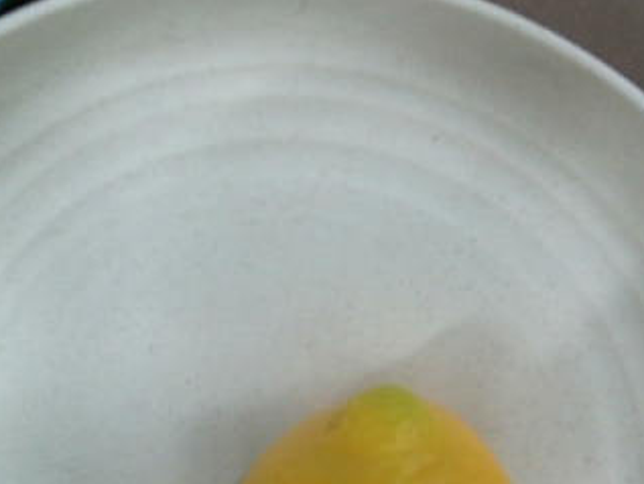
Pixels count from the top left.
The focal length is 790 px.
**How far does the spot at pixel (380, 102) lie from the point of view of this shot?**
15.4 cm

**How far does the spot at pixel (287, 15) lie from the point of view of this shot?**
14.3 cm

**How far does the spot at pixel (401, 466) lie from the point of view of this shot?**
13.0 cm

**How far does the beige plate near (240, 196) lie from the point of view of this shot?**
16.2 cm

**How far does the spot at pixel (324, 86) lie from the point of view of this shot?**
15.3 cm

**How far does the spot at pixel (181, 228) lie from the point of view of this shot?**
16.5 cm

